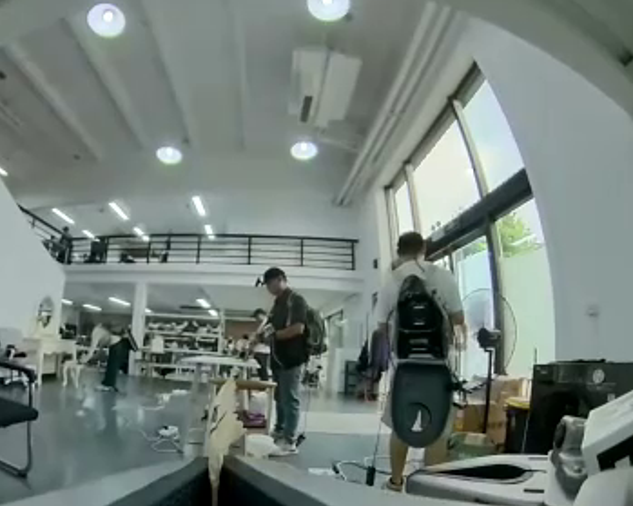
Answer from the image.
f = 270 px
Camera distance of the railed mezzanine at x=218, y=245? 6.22 meters
Camera distance of the spot at x=4, y=191? 2.27 meters
Camera distance of the spot at x=401, y=218? 5.90 meters
Camera distance of the spot at x=365, y=330? 5.68 meters
Camera distance of the spot at x=296, y=240? 6.52 meters
